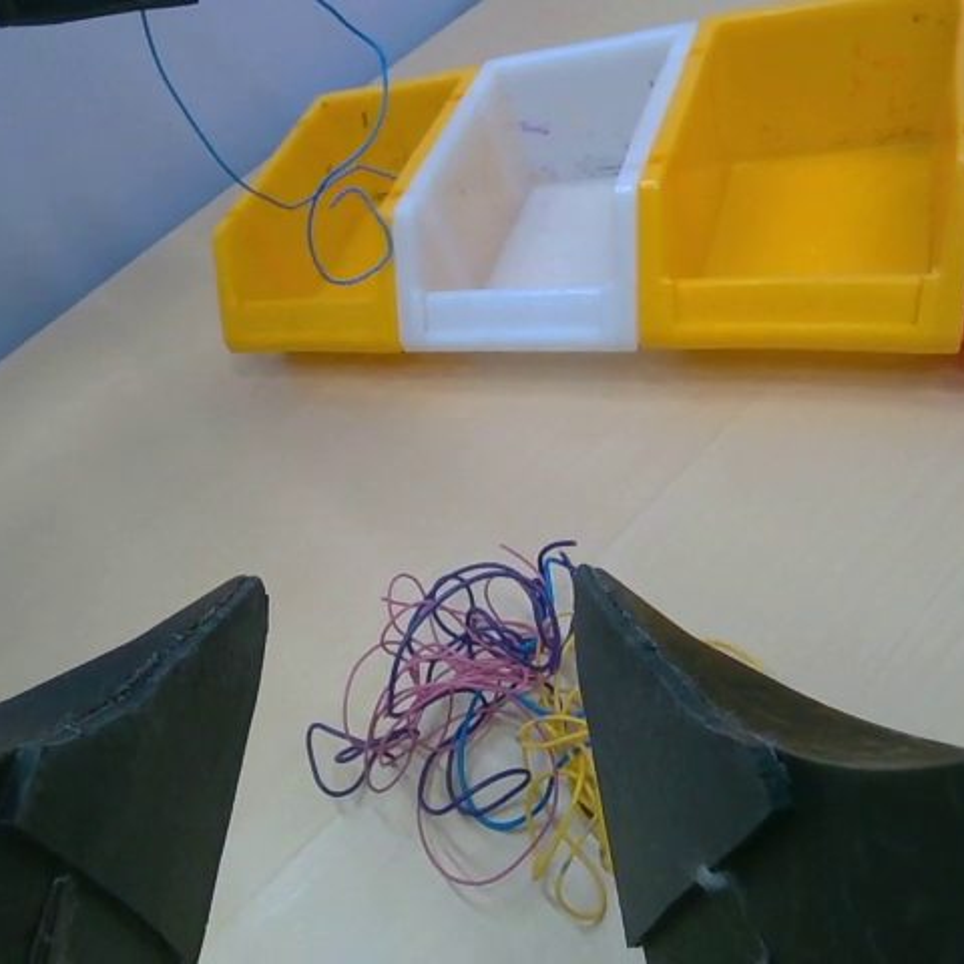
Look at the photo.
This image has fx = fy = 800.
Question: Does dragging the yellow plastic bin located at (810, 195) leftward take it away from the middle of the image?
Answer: no

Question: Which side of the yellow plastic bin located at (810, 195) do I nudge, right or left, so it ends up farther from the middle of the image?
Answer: left

